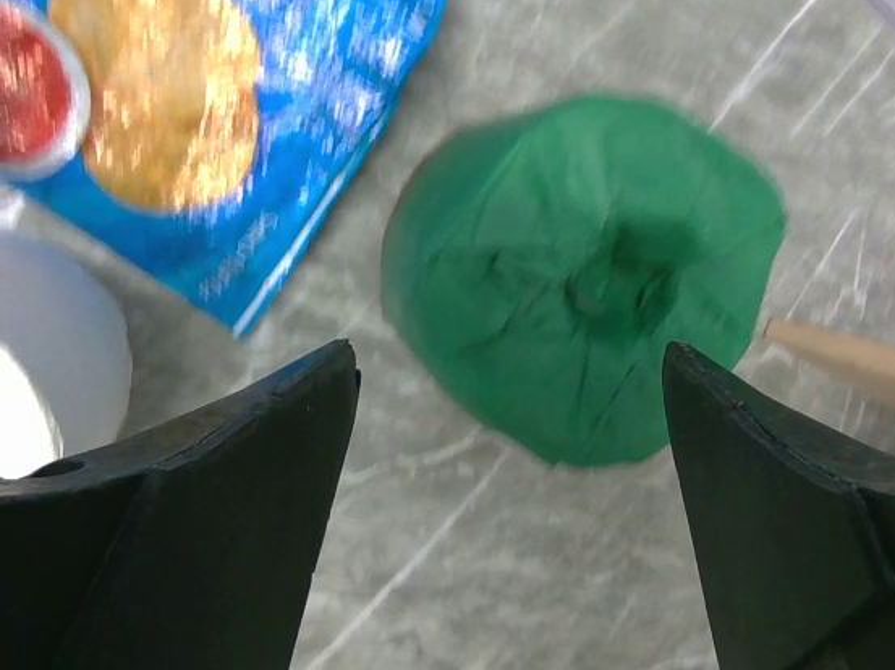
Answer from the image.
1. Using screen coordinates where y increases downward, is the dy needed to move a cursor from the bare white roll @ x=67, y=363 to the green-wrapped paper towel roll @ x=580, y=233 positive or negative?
negative
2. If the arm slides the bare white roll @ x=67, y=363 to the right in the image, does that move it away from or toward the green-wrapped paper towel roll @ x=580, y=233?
toward
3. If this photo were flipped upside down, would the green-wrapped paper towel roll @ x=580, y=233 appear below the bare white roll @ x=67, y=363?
yes
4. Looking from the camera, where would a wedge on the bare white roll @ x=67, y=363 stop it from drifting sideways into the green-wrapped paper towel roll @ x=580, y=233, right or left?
right
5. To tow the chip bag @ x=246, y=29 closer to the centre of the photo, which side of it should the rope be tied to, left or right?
right
